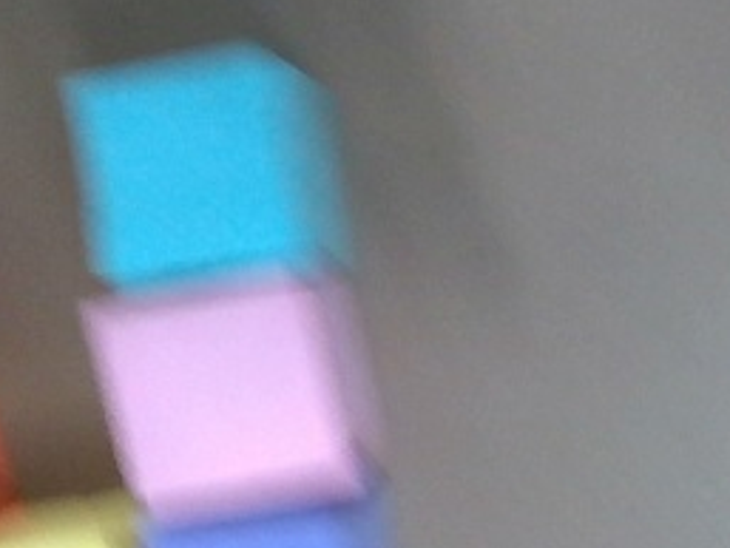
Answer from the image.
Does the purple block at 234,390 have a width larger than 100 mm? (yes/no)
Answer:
no
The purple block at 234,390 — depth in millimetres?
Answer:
296
